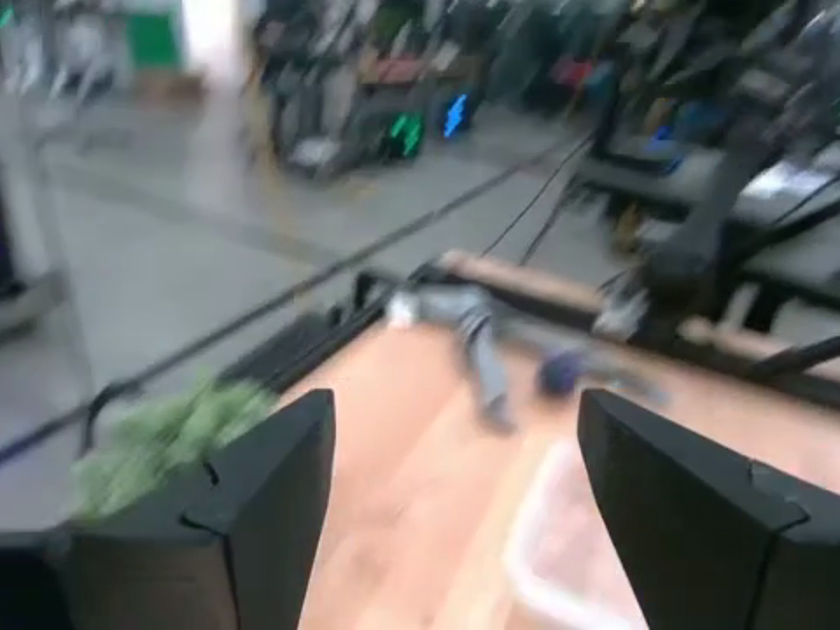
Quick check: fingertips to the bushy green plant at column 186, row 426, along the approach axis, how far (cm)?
21.3 centimeters

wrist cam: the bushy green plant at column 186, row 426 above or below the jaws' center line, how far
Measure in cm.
down by 12.7 centimeters

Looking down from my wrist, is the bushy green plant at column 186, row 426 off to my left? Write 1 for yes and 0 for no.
1

